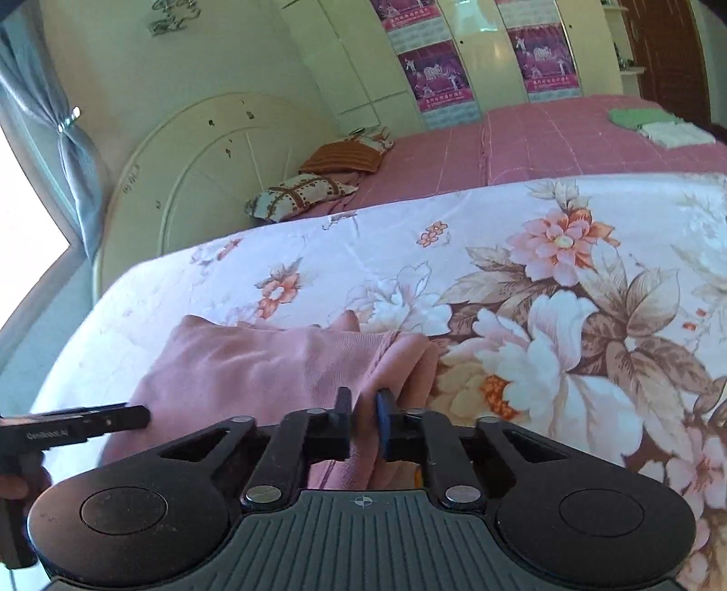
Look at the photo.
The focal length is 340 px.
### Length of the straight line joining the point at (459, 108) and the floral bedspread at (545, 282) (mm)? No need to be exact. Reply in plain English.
Straight-line distance, the point at (459, 108) to the floral bedspread at (545, 282): 2166mm.

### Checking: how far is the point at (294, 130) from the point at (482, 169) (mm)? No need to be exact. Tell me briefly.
Straight-line distance, the point at (294, 130) to the point at (482, 169): 1131mm.

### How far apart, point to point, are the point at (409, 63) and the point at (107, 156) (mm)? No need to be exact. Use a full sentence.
The straight-line distance between the point at (409, 63) and the point at (107, 156) is 1817mm.

